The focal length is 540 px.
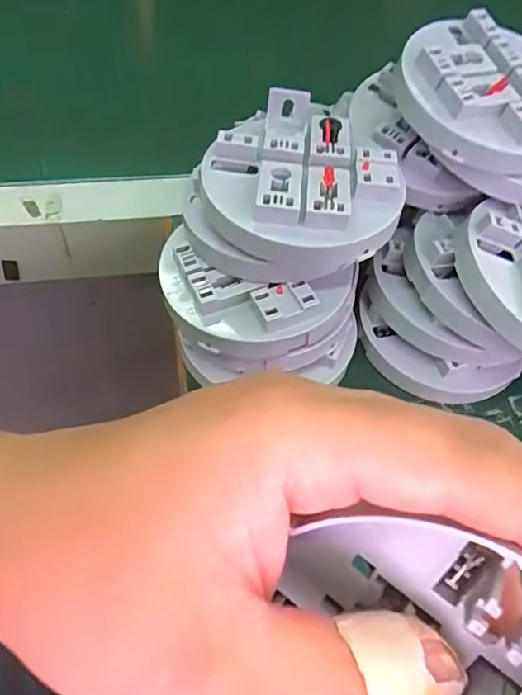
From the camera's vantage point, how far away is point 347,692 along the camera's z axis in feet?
0.348

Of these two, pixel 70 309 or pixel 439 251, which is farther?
pixel 70 309

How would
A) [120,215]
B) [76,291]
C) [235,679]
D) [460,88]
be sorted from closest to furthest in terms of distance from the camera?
[235,679], [460,88], [120,215], [76,291]

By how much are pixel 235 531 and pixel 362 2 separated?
1033 mm

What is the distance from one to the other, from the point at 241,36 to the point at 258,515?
37.21 inches

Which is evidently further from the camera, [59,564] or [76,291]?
[76,291]

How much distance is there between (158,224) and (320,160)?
0.145 metres

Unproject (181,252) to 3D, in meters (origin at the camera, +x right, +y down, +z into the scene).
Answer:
(-0.042, -0.050, 0.290)

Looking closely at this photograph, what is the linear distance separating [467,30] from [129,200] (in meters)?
0.235

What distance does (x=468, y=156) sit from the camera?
27.9 cm

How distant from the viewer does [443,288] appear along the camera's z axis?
29.5 centimetres

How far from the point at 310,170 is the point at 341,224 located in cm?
3.9

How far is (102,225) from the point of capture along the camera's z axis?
0.376 metres

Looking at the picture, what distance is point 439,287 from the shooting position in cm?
29.5

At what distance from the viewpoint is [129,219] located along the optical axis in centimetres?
37.9

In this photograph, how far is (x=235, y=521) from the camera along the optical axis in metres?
0.109

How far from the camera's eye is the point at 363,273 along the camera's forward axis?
30.9cm

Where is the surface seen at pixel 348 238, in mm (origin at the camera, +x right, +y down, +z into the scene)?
(41, -51, 254)

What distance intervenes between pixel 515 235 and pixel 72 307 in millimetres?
328

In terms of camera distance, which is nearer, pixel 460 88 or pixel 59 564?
pixel 59 564

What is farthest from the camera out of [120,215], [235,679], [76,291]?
[76,291]

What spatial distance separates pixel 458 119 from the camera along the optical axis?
27.3 centimetres

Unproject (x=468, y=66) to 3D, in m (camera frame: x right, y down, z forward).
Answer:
(0.109, -0.148, 0.286)
